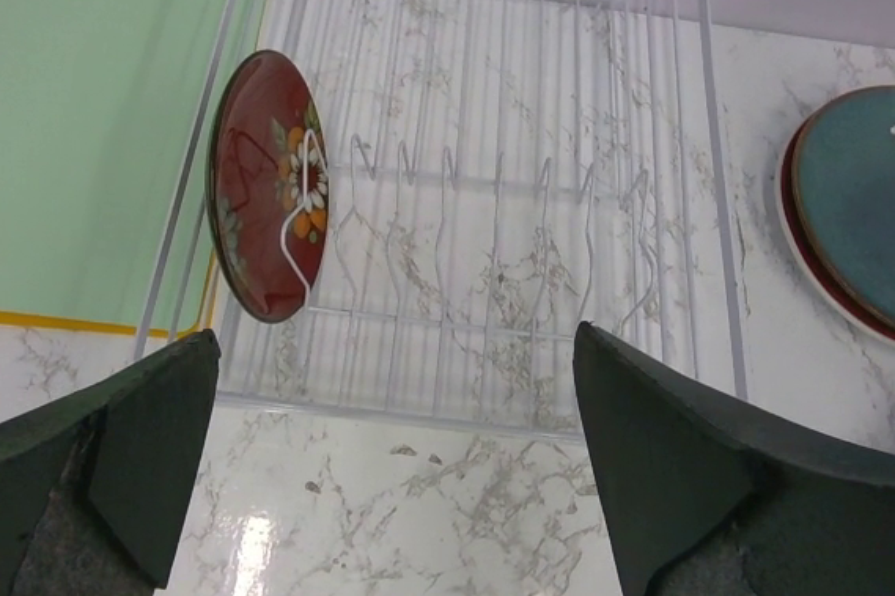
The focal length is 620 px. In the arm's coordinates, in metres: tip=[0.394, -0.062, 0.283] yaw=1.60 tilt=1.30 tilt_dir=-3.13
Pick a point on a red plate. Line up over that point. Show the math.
Red plate: at (257, 202)
Where the gripper would land: (373, 466)
Gap right in the image ≈ -0.071 m
Gap up in the image ≈ 0.138 m
Image right, in the arm's axes = (cos(yaw), sin(yaw)) = (cos(1.60), sin(1.60)) = (-0.029, 1.000)
Image up, in the arm's axes = (-sin(yaw), cos(yaw)) = (-1.000, -0.029)
Move = gap right × image right + gap up × image up = -0.071 × (-0.029, 1.000) + 0.138 × (-1.000, -0.029) = (-0.136, -0.075) m
Goal = tip + move = (0.394, -0.062) + (-0.136, -0.075) = (0.258, -0.137) m
Length of the move = √((-0.136)² + (-0.075)²) = 0.155 m
Lined up before the move (within 0.02 m)? 0.155 ≥ 0.02, so no
